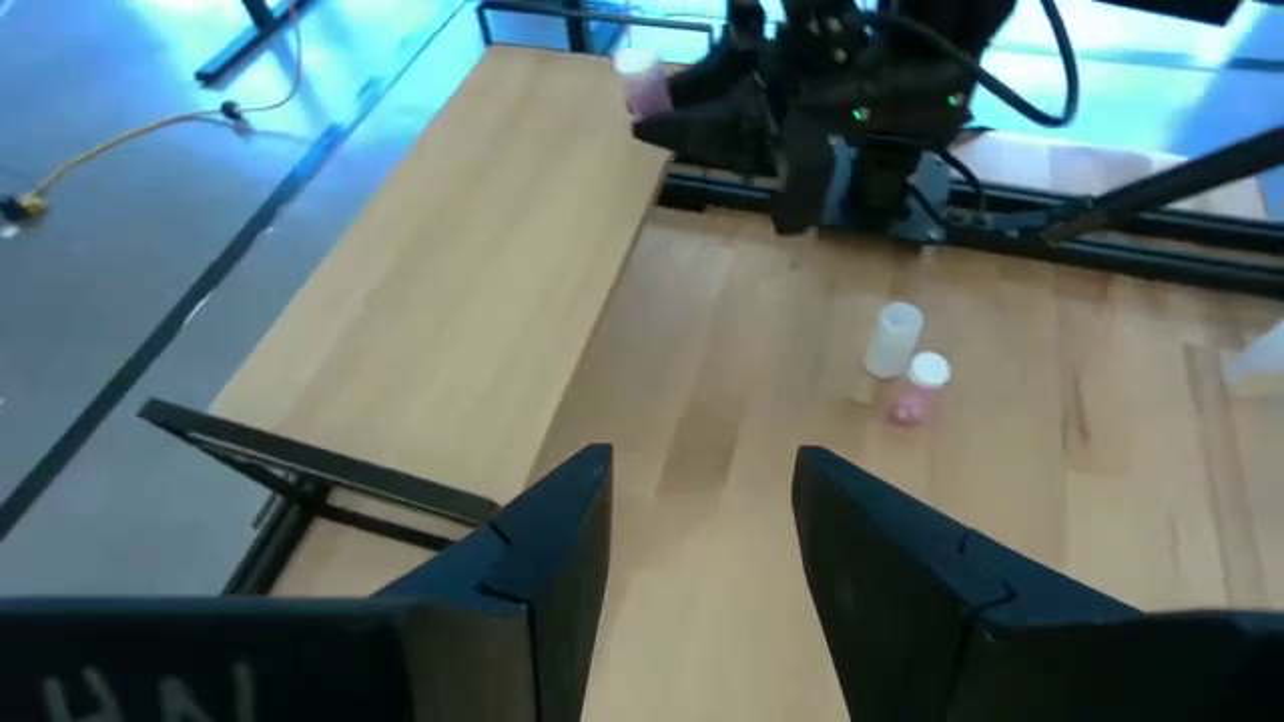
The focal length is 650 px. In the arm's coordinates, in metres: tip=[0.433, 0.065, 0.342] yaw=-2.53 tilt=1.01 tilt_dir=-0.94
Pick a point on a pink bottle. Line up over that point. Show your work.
Pink bottle: at (929, 368)
Where the gripper would land: below the picture
Offset right in the picture ≈ 0.178 m
Offset up in the picture ≈ 0.224 m
Picture right, in the arm's axes = (cos(yaw), sin(yaw)) = (cos(-2.53), sin(-2.53)) = (-0.819, -0.574)
Picture up, in the arm's axes = (-sin(yaw), cos(yaw)) = (0.574, -0.819)
Move = offset right × picture right + offset up × picture up = 0.178 × (-0.819, -0.574) + 0.224 × (0.574, -0.819) = (-0.017, -0.286) m
Goal = tip + move = (0.433, 0.065) + (-0.017, -0.286) = (0.416, -0.221) m
Distance to move = √((-0.017)² + (-0.286)²) = 0.287 m
Lined up already (within 0.02 m)? 0.287 ≥ 0.02, so no
